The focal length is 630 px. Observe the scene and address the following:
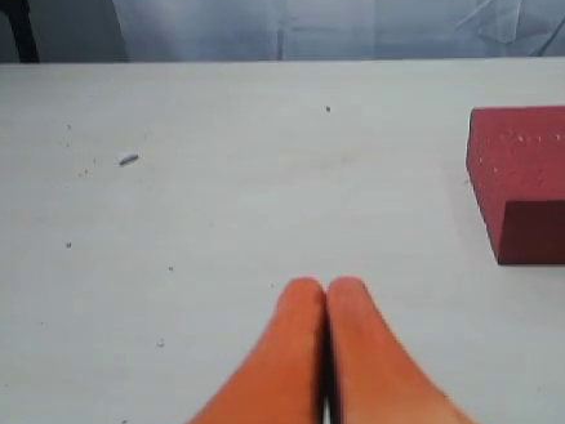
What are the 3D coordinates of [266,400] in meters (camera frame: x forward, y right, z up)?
(0.079, -0.002, -0.022)

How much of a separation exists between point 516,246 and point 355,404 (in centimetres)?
33.6

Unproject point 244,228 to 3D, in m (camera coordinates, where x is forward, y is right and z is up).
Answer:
(0.443, -0.026, -0.011)

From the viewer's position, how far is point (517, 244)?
384 millimetres

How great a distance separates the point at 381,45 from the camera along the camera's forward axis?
691 mm

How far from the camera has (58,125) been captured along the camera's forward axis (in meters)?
0.590

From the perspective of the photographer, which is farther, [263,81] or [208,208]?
[263,81]

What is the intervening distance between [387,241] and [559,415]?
0.492ft

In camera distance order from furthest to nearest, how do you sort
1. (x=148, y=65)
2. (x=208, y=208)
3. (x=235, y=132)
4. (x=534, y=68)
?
(x=148, y=65)
(x=534, y=68)
(x=235, y=132)
(x=208, y=208)

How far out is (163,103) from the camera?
2.023ft

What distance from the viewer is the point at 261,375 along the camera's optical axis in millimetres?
85

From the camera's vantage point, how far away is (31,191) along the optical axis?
1.651 feet

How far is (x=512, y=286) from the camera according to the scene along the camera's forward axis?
37.8 cm

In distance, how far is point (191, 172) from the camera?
1.671 ft

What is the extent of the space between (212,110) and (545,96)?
0.312 m

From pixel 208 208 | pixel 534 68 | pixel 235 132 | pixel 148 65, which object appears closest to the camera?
pixel 208 208

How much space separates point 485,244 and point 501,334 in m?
0.078

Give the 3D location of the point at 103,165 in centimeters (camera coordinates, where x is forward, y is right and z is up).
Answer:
(52.6, -14.5, 3.8)

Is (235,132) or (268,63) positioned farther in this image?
(268,63)

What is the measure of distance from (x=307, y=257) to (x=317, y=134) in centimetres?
16.1

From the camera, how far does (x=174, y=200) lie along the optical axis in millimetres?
479

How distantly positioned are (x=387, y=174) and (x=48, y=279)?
0.815ft

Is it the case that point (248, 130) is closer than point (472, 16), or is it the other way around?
point (248, 130)
